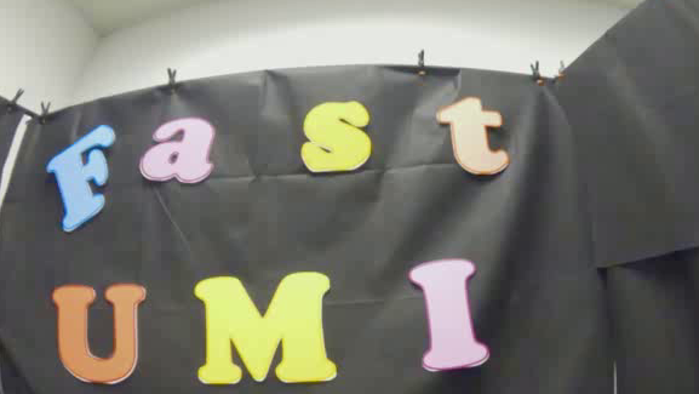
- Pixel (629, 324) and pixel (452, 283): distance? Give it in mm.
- about 473mm
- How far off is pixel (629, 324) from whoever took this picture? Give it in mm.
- about 710mm
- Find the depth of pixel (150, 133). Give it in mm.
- about 1073mm
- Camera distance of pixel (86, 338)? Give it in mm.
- about 800mm
